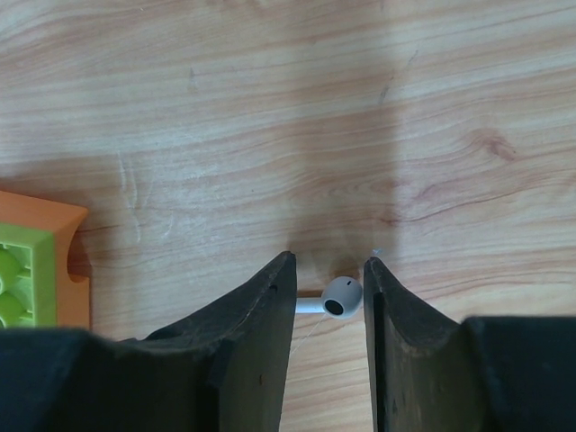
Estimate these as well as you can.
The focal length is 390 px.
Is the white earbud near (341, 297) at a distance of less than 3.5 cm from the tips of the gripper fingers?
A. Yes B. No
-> A
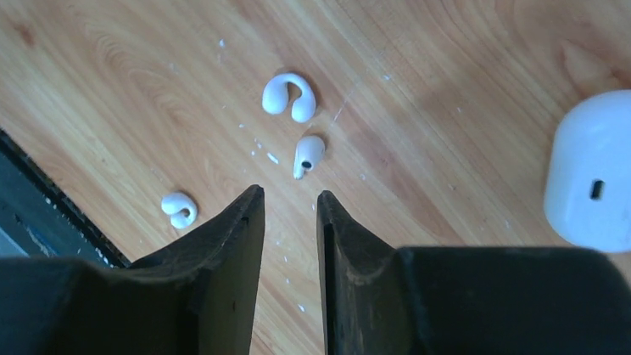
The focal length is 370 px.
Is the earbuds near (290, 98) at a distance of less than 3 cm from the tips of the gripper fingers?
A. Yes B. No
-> B
